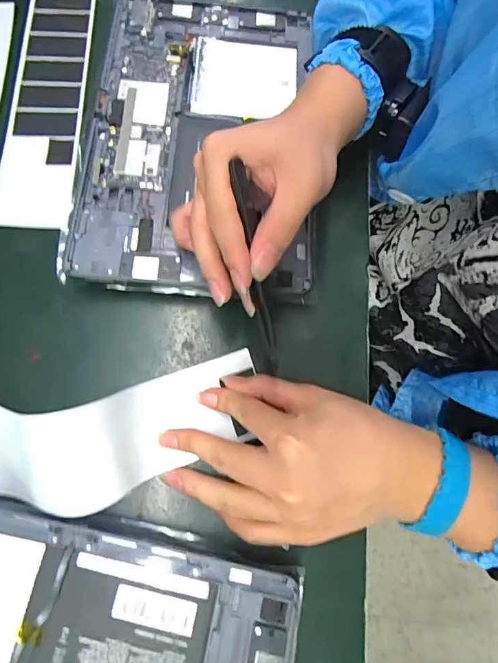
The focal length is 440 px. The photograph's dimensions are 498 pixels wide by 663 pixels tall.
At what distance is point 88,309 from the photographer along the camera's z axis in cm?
31.5

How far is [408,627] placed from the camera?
994 mm

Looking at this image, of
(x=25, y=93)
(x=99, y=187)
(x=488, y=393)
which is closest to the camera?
(x=488, y=393)

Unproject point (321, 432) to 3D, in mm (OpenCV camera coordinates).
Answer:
(39, 50, 252)

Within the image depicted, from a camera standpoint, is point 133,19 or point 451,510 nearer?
point 451,510

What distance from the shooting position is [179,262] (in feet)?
0.97

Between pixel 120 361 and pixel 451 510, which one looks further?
pixel 120 361

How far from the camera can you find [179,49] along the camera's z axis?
33.1 cm

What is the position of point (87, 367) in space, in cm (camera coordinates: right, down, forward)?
(-11.0, 1.8, 30.5)

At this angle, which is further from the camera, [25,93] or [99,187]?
[25,93]

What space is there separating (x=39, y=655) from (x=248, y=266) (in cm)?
22.7

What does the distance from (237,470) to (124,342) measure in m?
0.12

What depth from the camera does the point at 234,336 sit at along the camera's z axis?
0.32 m

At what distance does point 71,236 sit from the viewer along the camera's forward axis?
0.957 feet

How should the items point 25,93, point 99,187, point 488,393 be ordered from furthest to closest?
point 25,93
point 99,187
point 488,393

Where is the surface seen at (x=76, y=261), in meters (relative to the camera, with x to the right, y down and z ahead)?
(-0.115, -0.051, 0.287)

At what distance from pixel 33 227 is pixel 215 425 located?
0.647ft

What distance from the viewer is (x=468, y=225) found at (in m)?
0.27

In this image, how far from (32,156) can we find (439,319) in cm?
32.9

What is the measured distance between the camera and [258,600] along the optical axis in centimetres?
26.7

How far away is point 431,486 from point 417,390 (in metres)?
0.11

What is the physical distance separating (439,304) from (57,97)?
341 mm

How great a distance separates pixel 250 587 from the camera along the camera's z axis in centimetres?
26.8
